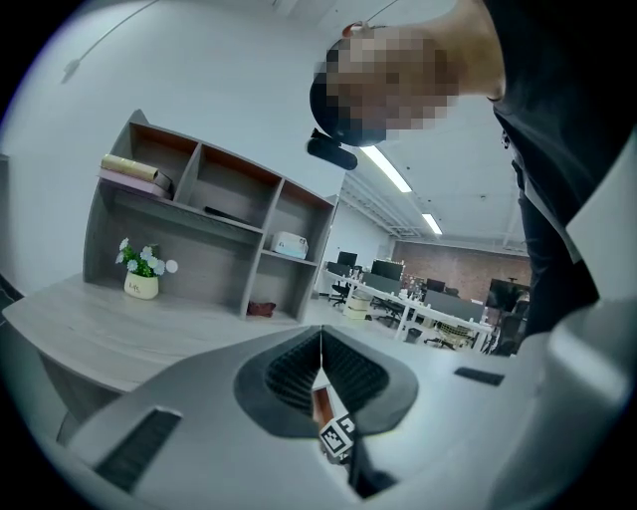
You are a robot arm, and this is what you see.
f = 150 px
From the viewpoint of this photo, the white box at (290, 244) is 57cm away.
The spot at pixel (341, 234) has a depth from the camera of 390cm.
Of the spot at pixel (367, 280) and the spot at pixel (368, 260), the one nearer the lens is the spot at pixel (367, 280).
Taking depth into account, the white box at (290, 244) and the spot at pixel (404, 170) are 258cm apart.
